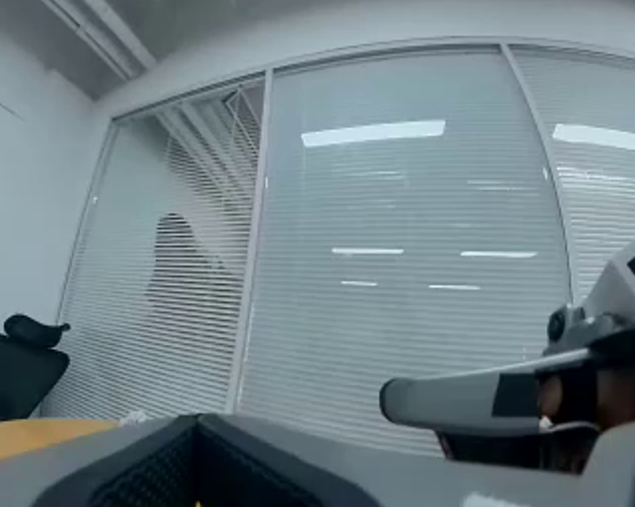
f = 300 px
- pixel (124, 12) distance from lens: 1.674 m
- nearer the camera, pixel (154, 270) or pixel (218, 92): pixel (154, 270)
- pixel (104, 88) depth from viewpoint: 1.728 m
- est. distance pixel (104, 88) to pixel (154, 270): 1.693 m
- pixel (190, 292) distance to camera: 1.136 m
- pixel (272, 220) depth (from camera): 1.186 m
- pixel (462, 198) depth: 1.108 m
